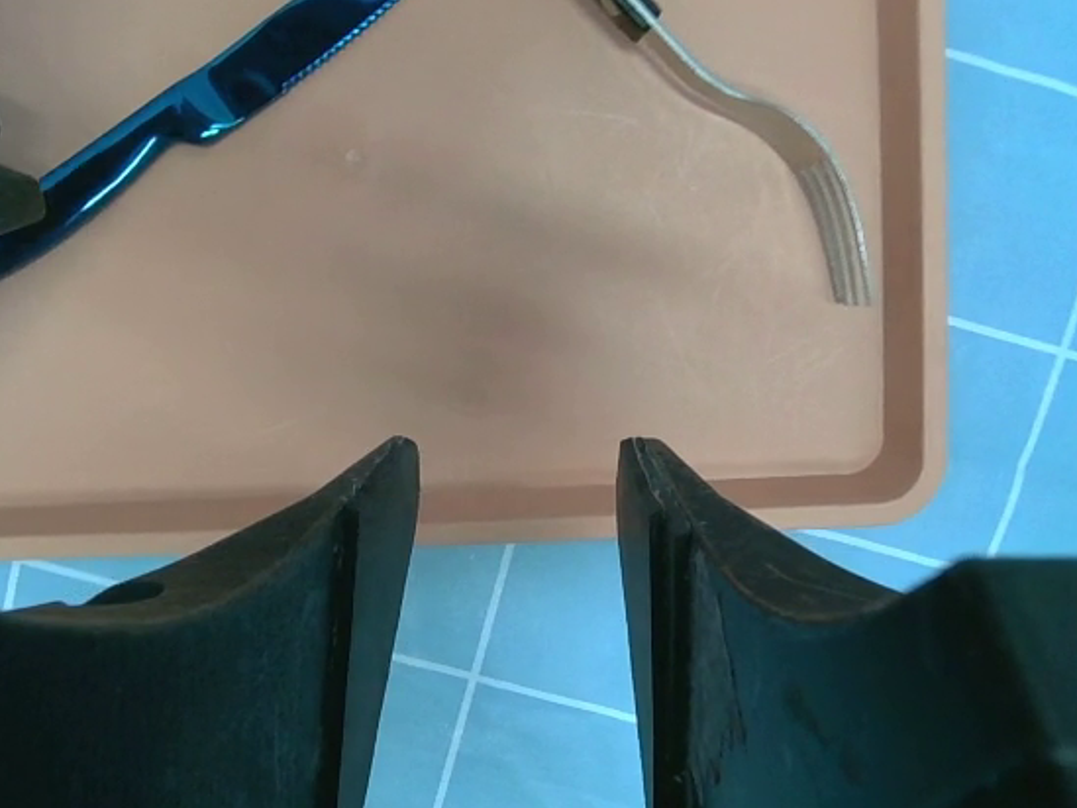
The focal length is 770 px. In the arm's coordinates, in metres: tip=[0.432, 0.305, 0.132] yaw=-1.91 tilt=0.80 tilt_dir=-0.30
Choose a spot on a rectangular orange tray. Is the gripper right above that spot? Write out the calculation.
Rectangular orange tray: at (485, 248)
Going straight down, the gripper lands at: (535, 395)
Offset right in the picture ≈ -0.015 m
Offset up in the picture ≈ 0.046 m
Picture right, in the arm's axes = (cos(yaw), sin(yaw)) = (cos(-1.91), sin(-1.91)) = (-0.333, -0.943)
Picture up, in the arm's axes = (-sin(yaw), cos(yaw)) = (0.943, -0.333)
Move = offset right × picture right + offset up × picture up = -0.015 × (-0.333, -0.943) + 0.046 × (0.943, -0.333) = (0.048, -0.001) m
Target = tip + move = (0.432, 0.305) + (0.048, -0.001) = (0.480, 0.304) m
Length of the move = √(0.048² + (-0.001)²) = 0.048 m
Lined up (within 0.02 m)? 0.048 ≥ 0.02, so no
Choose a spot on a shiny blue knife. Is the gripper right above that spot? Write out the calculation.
Shiny blue knife: at (224, 93)
Going straight down, the gripper lands at: (535, 395)
Offset right in the picture ≈ -0.092 m
Offset up in the picture ≈ 0.090 m
Picture right, in the arm's axes = (cos(yaw), sin(yaw)) = (cos(-1.91), sin(-1.91)) = (-0.333, -0.943)
Picture up, in the arm's axes = (-sin(yaw), cos(yaw)) = (0.943, -0.333)
Move = offset right × picture right + offset up × picture up = -0.092 × (-0.333, -0.943) + 0.090 × (0.943, -0.333) = (0.116, 0.057) m
Target = tip + move = (0.432, 0.305) + (0.116, 0.057) = (0.548, 0.362) m
Length of the move = √(0.116² + 0.057²) = 0.129 m
Lined up (within 0.02 m)? 0.129 ≥ 0.02, so no
